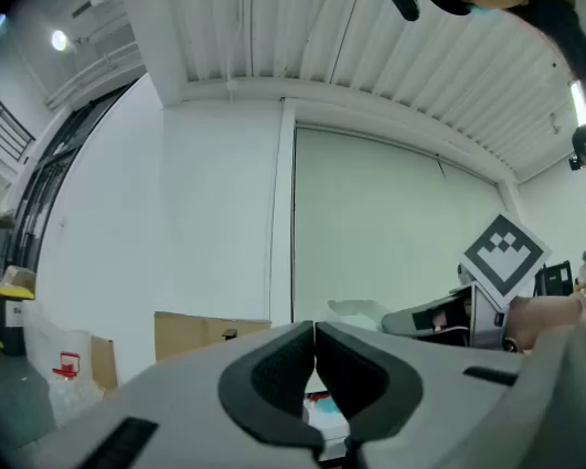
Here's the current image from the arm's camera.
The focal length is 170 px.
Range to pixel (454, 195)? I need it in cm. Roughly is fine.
Pixel (454, 195) sits about 148 cm away.
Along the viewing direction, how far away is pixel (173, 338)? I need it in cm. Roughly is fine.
66 cm or so.
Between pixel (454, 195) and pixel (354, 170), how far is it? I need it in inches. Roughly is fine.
Best guess: 56 in.
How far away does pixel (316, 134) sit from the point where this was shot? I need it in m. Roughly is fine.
Close to 1.53 m.
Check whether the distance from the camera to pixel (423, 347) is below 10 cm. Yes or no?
Yes
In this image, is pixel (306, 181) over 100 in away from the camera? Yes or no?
No
